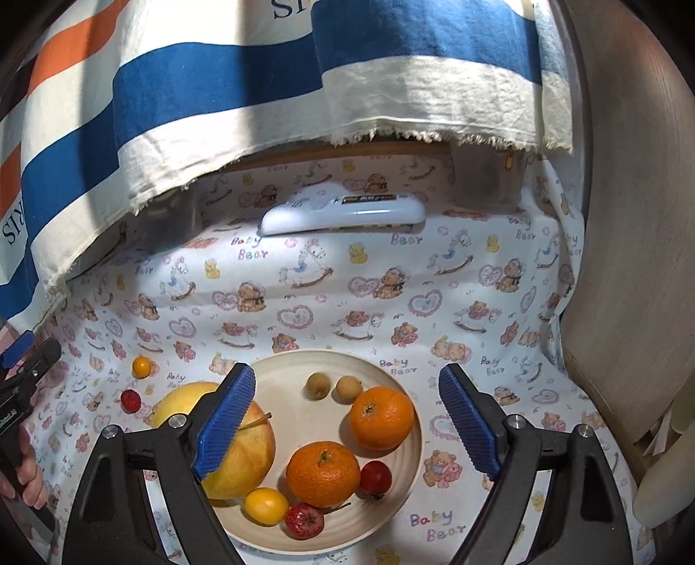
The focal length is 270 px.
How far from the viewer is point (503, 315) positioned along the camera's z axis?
10.14 inches

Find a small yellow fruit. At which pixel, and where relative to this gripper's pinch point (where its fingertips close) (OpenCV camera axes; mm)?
(266, 505), offset (-54, 102, -2)

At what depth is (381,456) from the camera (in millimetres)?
180

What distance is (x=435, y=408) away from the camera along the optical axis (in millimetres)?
215

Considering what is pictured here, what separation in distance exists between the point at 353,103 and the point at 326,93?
0.029 m

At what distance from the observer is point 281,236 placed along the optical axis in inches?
8.66

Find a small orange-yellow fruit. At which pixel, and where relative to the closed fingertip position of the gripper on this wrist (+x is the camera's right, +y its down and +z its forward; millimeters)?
[141, 366], offset (-268, 59, 131)

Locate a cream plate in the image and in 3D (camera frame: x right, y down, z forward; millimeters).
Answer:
(289, 420), at (-51, 114, 215)

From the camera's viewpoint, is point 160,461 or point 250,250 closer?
point 160,461

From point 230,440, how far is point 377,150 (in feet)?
1.116

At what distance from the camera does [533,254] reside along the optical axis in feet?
0.761

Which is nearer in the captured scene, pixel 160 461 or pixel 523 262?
pixel 160 461

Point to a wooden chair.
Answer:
[630, 261]

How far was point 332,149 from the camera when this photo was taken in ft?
1.022

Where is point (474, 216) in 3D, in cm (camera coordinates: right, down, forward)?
(12.0, -7.2, 22.5)

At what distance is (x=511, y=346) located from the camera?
0.920 ft

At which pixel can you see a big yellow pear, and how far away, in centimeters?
[248, 461], 13.1 centimeters

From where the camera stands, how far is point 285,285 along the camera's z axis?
0.234 meters

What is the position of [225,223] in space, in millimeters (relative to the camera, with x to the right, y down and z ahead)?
(-143, -82, 284)

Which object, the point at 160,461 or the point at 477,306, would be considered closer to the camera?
the point at 160,461

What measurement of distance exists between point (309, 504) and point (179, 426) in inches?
4.83

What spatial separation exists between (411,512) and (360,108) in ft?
0.887

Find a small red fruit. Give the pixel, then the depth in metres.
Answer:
[130, 400], 0.211 metres
